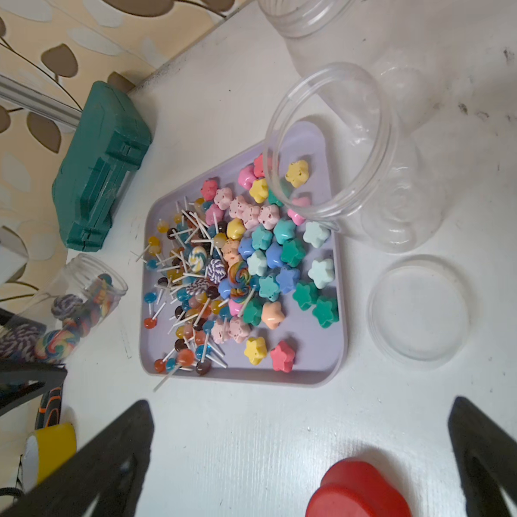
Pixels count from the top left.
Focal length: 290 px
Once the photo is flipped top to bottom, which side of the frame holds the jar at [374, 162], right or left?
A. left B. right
B

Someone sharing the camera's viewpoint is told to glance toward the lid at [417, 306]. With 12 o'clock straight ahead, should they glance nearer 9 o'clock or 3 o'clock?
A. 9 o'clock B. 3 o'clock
B

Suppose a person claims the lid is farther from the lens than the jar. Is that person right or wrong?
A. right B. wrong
A

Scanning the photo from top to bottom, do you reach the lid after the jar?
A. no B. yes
B

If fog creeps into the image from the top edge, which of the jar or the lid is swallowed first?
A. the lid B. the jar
B

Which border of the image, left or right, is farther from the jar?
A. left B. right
A

